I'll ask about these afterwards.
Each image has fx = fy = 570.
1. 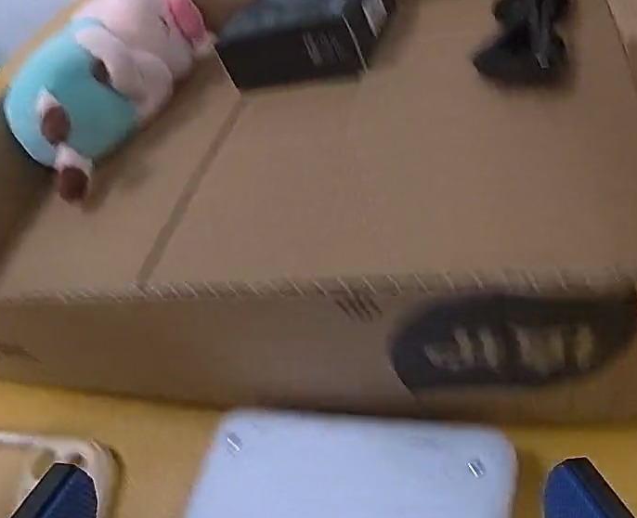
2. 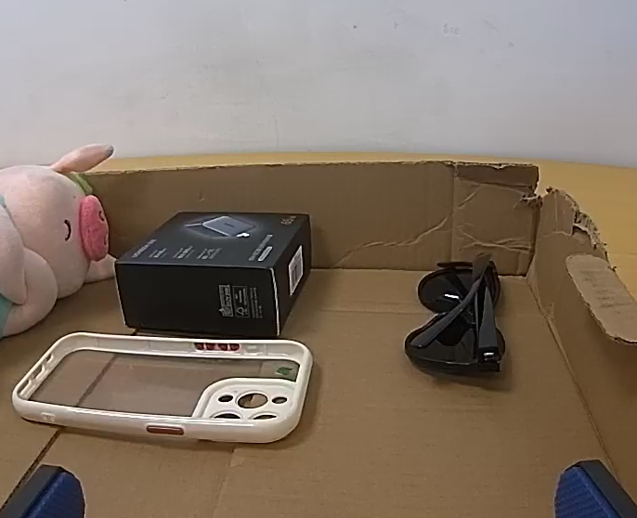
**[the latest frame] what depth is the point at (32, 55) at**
I'd say 84.0 cm.

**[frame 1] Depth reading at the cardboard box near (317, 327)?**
The camera is 15.3 cm from the cardboard box near (317, 327).

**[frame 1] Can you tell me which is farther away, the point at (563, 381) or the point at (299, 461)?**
That would be the point at (299, 461).

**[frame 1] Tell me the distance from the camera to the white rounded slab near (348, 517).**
Maybe 16.0 cm.

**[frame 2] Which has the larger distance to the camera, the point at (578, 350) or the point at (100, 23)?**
The point at (100, 23) is the more distant one.

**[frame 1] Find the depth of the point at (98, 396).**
Looks like 26.2 cm.

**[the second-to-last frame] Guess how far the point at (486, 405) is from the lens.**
Looks like 17.2 cm.

